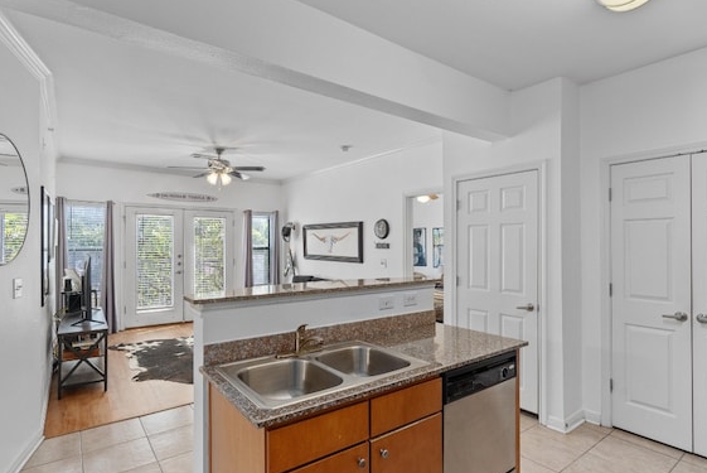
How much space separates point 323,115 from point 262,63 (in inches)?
80.1

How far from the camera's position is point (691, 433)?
2.74 meters

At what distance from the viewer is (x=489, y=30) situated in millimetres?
2483

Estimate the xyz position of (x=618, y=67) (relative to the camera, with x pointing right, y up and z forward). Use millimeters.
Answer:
(1941, 1238, 3014)

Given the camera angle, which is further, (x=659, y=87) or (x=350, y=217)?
(x=350, y=217)

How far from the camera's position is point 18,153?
2.41m

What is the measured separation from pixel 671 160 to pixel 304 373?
2.90 m

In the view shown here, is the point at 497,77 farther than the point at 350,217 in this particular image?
No

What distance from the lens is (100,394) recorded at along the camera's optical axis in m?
3.70

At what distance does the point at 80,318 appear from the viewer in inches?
164

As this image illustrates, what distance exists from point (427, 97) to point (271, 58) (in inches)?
47.9

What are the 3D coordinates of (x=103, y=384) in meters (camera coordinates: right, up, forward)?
(-2.54, -1.50, 3.91)

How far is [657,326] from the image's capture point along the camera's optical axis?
2.92m

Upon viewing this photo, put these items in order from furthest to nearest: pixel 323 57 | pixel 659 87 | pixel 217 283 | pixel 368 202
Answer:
1. pixel 217 283
2. pixel 368 202
3. pixel 659 87
4. pixel 323 57

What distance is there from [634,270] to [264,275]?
20.5 ft

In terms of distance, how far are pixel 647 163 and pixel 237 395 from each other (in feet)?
10.5

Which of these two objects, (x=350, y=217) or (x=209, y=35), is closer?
(x=209, y=35)

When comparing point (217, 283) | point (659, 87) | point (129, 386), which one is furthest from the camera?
point (217, 283)

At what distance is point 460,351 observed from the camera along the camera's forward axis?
82.1 inches

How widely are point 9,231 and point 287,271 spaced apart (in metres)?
5.45

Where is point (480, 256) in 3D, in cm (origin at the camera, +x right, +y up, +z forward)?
(115, -19, 363)

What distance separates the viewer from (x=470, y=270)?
3713 millimetres

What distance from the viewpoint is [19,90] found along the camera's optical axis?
2.52 m
